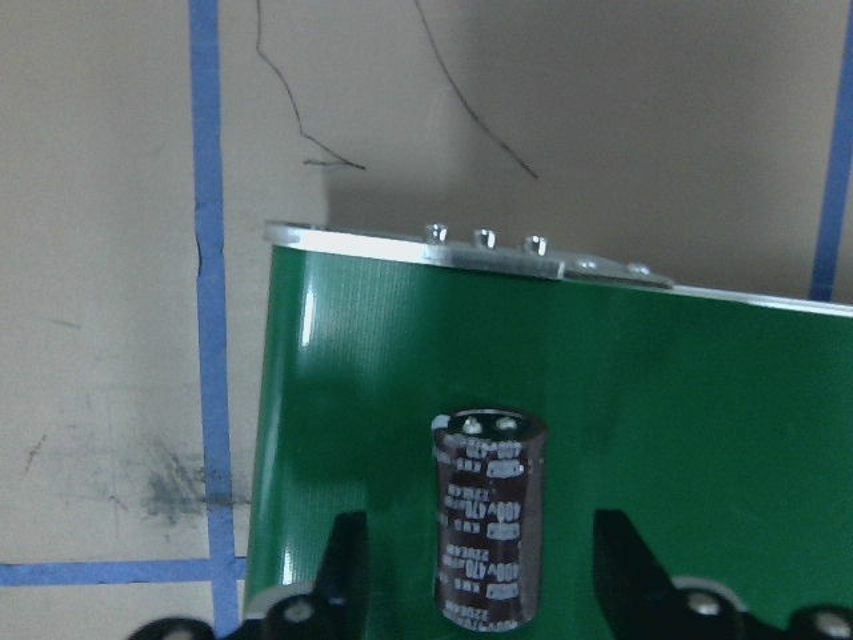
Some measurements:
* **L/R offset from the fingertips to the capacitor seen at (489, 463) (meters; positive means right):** +0.003
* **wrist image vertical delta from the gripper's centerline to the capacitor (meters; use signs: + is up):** +0.020
